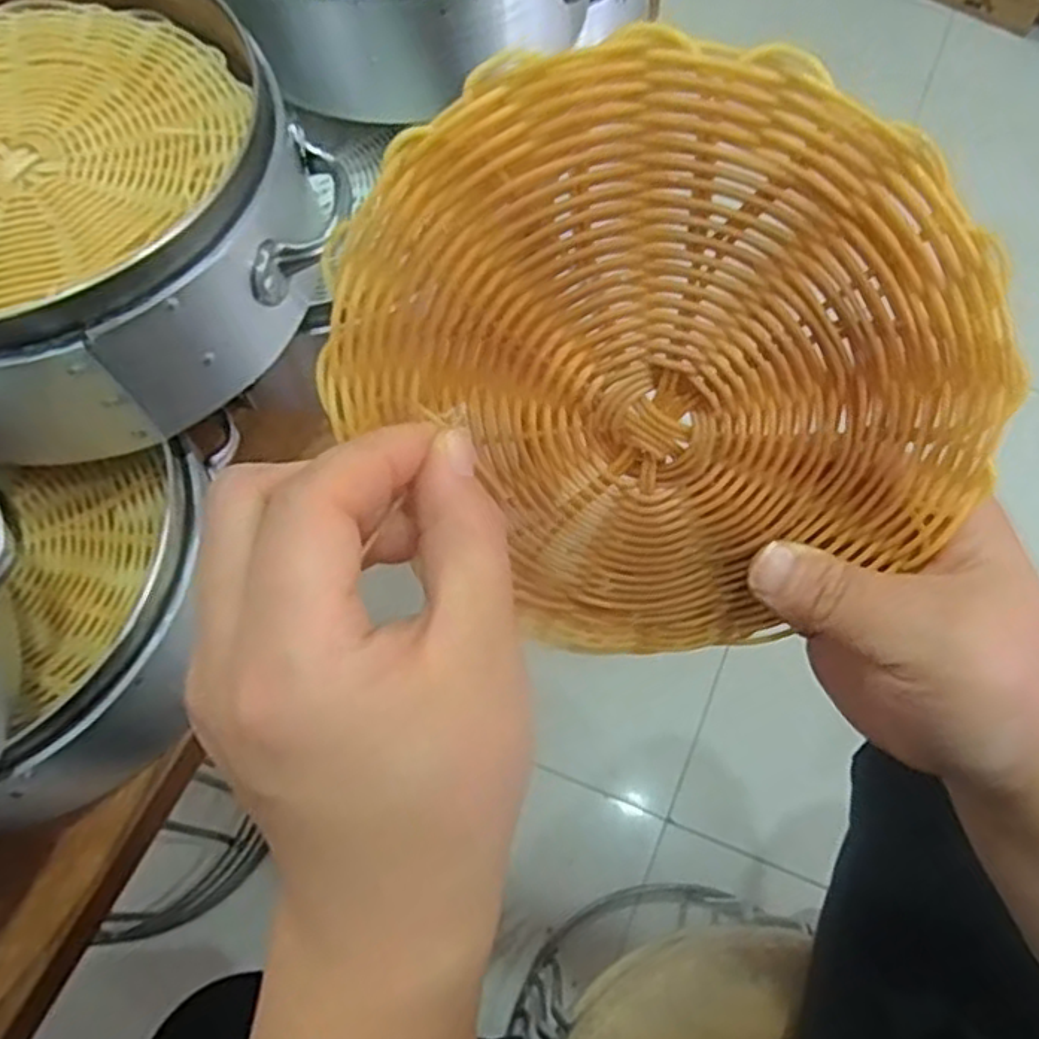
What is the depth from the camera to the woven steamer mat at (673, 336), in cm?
22.2
